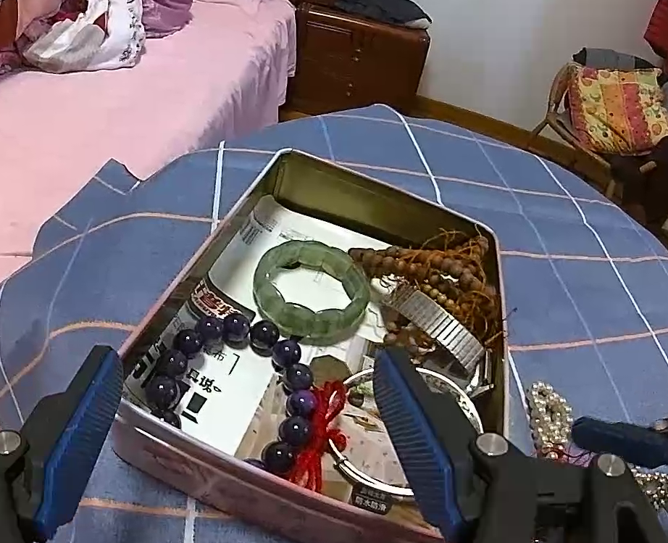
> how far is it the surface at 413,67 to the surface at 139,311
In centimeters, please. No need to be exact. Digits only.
167
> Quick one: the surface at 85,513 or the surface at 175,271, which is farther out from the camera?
surface at 175,271
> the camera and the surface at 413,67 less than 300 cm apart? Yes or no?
yes
